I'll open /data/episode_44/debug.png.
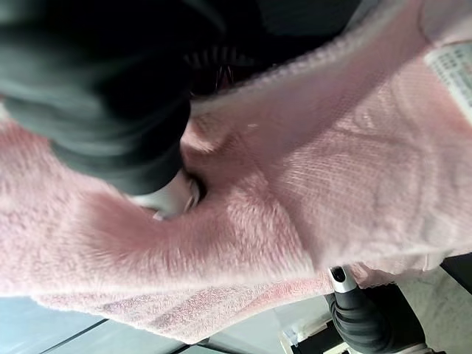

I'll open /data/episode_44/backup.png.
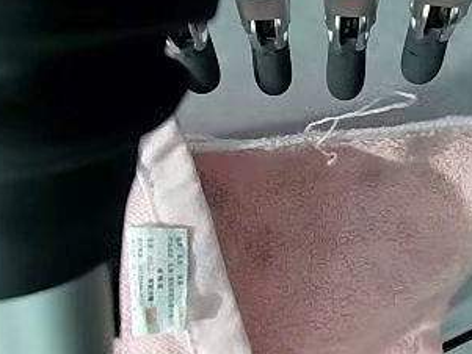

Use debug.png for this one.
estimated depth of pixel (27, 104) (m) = 0.09
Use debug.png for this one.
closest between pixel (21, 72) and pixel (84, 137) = pixel (21, 72)
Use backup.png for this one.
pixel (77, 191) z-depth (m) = 0.06
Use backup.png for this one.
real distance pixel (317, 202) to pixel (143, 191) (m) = 0.10
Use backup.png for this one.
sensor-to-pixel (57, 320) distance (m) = 0.07
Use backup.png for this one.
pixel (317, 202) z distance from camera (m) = 0.25
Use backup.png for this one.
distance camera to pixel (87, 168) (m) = 0.06
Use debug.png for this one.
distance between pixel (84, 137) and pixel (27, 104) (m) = 0.02
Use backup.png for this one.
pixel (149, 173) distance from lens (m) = 0.19
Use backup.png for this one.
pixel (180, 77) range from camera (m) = 0.07
